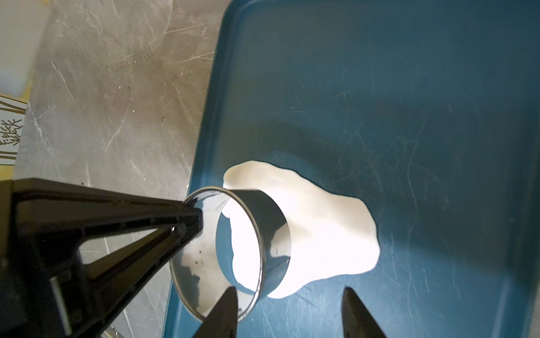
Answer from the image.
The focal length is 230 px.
- For the log: distance between point column 82, row 211 and point column 263, row 33 (cm)?
- Estimated: 20.6 cm.
- Estimate depth: point column 142, row 28. Give it in cm.
- The depth is 32.8 cm.
- Give me the range from the camera to point column 263, row 33. Give it in cm.
- I'd say 23.1 cm.
- Tell me how far into the scene point column 268, row 156 sits, measured from the camera. Give it in cm.
- Roughly 21.6 cm from the viewpoint.
- Distance of point column 318, row 284 from the lens (cm)?
- About 18.3 cm from the camera.
